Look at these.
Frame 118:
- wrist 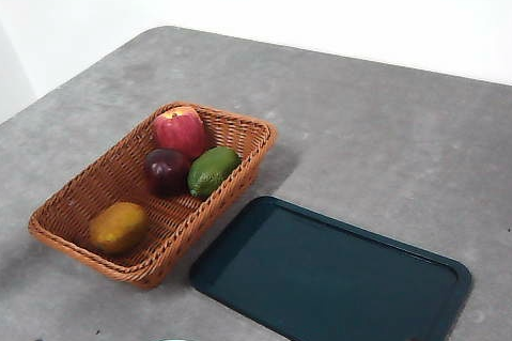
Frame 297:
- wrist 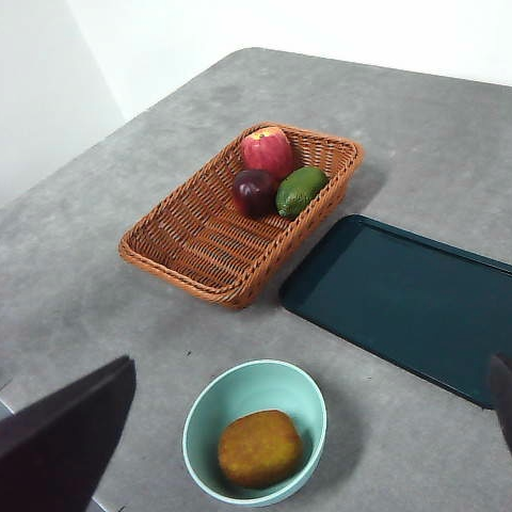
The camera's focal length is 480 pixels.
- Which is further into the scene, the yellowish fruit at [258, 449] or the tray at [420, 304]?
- the tray
